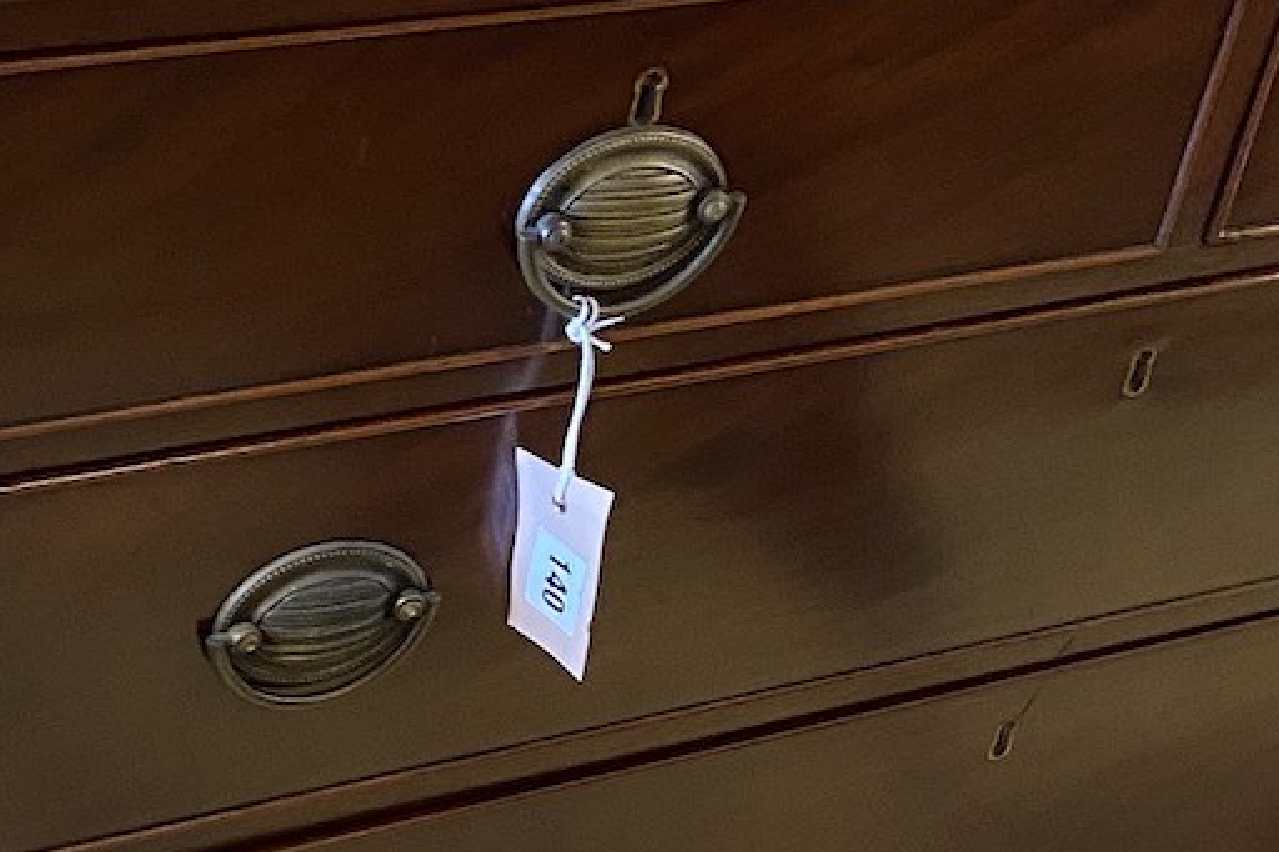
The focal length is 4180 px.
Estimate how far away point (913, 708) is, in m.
1.554
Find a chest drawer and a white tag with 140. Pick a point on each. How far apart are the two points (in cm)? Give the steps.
Chest drawer: at (858, 500), depth ≈ 146.1 cm
White tag with 140: at (560, 528), depth ≈ 136.7 cm
Offset in the image plane ≈ 10.2 cm
Depth offset = 146.1 - 136.7 = 9.4 cm
Straight-line distance = sqrt(offset in the image plane^2 + depth offset^2) = sqrt(10.2^2 + 9.4^2) = 13.9 cm
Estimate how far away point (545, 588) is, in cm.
138.1
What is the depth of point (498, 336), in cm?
133.0
